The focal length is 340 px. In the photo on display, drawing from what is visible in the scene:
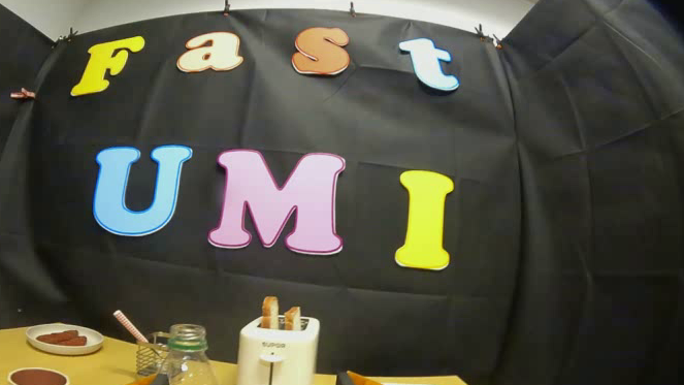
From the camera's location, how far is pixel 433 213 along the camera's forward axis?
35.20 inches

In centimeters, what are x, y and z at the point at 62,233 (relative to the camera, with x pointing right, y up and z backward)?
(-89.0, -12.3, -81.1)

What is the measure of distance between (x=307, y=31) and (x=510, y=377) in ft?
4.667

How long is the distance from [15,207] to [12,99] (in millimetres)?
599

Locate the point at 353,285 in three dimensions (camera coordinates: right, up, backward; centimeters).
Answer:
(3.4, -26.0, -81.2)

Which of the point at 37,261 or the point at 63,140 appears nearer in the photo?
the point at 37,261

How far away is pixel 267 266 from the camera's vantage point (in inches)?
31.88

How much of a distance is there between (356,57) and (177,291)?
1.005m

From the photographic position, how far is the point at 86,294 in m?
0.763

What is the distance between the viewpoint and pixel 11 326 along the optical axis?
2.281 feet

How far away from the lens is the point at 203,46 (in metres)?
1.061

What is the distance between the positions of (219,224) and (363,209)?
38.1cm

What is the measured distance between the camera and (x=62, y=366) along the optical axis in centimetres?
40.7

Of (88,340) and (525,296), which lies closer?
(88,340)

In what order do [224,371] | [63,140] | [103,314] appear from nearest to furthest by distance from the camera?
[224,371]
[103,314]
[63,140]

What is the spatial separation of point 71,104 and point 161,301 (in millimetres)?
962

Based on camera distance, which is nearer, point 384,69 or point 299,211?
point 299,211

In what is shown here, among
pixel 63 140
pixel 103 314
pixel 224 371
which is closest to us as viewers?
pixel 224 371

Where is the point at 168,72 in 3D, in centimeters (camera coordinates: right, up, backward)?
(-57.0, 51.2, -101.6)

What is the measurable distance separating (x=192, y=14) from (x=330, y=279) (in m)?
1.289

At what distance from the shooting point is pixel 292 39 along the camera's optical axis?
1085 millimetres

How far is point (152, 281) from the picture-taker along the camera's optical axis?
78.1cm

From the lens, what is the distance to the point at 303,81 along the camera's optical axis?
1016mm
